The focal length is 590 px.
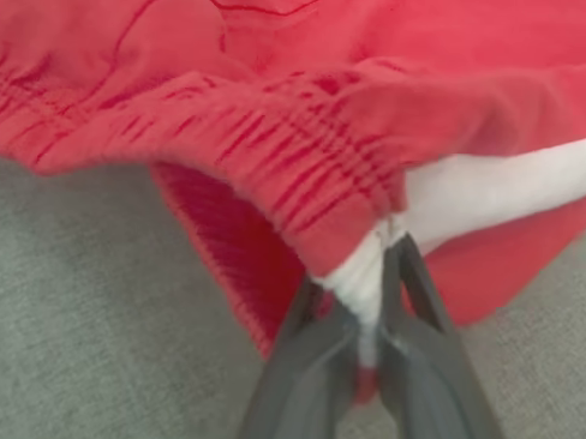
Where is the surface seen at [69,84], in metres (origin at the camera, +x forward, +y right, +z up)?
(0.154, -0.057, 0.035)

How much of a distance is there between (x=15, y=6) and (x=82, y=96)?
27 mm

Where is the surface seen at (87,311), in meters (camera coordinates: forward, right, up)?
(0.141, -0.048, -0.022)

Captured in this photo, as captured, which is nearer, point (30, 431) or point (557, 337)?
point (30, 431)

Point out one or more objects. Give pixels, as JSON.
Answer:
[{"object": "elastic waistband", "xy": [247, 142]}]

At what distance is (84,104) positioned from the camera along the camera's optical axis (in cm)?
15.1

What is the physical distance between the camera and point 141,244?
0.510ft

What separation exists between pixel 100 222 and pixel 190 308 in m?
0.034

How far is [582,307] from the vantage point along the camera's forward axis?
0.179 meters

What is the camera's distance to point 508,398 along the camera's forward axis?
0.154 m

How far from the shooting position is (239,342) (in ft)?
0.475

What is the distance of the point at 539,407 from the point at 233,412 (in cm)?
8.5

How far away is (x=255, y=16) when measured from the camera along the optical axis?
218mm

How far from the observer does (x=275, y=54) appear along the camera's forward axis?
213 millimetres

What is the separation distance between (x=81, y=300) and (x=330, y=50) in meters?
0.131

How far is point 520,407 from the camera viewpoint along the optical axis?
0.153m
